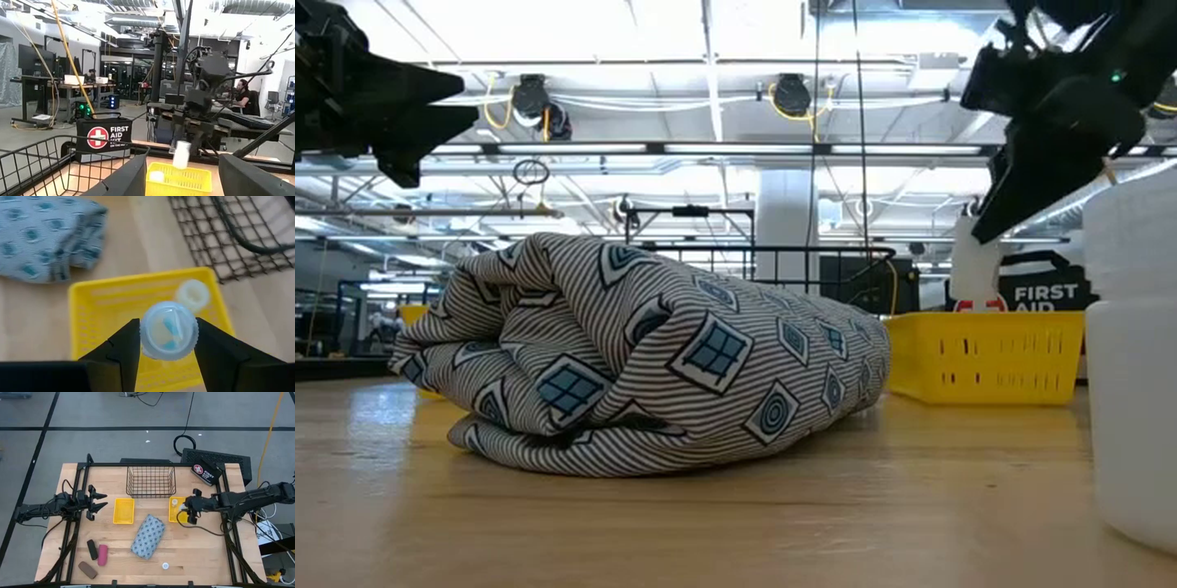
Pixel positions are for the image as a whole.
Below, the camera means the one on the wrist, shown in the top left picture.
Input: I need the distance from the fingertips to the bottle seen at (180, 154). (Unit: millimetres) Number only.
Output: 385
